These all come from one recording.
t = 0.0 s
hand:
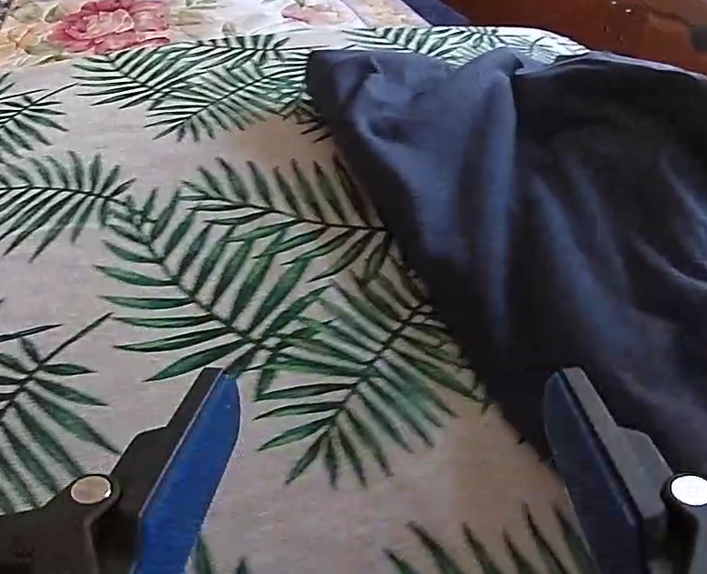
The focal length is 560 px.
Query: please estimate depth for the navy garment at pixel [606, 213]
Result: about 261 mm
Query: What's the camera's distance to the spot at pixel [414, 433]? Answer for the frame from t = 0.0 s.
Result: about 190 mm
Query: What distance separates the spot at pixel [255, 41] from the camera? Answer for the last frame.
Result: about 384 mm
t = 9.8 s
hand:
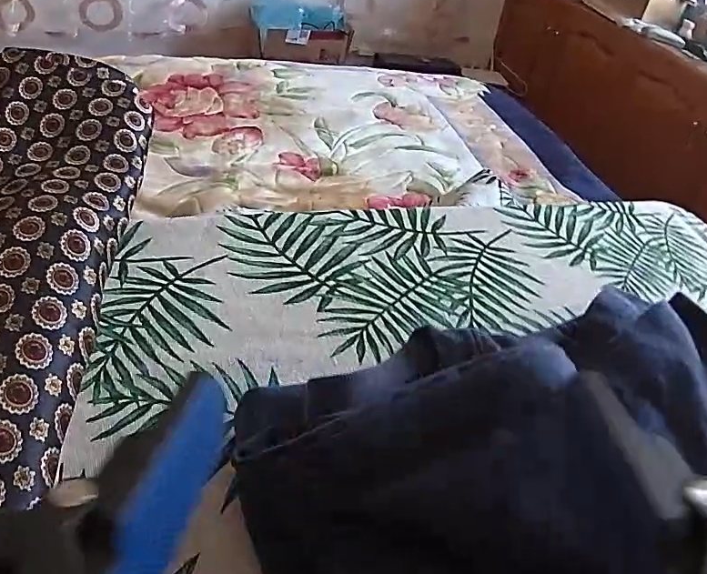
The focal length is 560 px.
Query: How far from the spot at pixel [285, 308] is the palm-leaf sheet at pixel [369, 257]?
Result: about 72 mm
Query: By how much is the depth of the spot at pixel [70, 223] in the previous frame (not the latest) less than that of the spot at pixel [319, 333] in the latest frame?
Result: 64 mm
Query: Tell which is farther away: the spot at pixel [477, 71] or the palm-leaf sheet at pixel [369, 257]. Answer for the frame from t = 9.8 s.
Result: the spot at pixel [477, 71]
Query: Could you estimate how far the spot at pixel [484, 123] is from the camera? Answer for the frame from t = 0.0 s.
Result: about 298 mm
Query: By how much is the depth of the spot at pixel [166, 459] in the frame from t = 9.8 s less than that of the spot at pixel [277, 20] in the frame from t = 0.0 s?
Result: 1008 mm
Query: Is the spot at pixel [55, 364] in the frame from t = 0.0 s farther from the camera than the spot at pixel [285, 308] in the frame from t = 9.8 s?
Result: no
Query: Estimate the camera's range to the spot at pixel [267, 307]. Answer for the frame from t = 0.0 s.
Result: about 219 mm
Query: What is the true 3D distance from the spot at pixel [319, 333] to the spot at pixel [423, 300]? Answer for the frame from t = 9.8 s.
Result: about 70 mm
